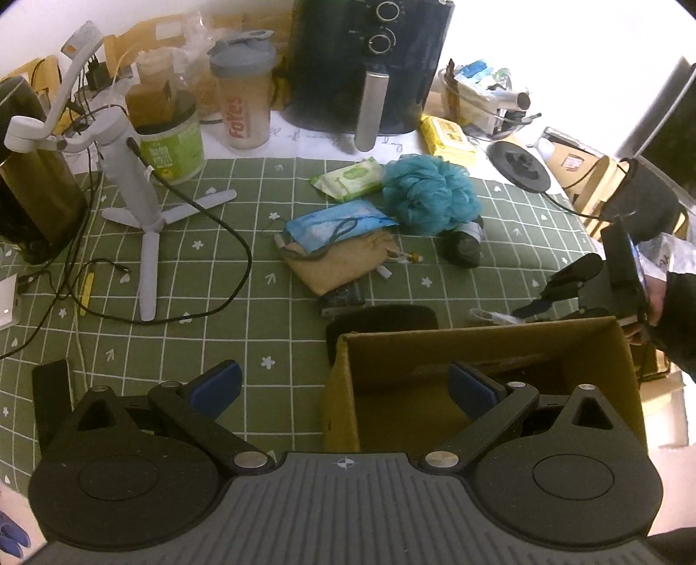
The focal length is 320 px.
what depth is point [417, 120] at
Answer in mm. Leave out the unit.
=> 533
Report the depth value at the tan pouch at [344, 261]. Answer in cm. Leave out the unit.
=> 35.8
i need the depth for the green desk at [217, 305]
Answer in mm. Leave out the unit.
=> 347
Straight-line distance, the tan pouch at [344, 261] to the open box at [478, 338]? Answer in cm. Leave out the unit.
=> 19.0
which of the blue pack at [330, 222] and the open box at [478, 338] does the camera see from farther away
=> blue pack
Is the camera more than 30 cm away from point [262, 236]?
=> Yes
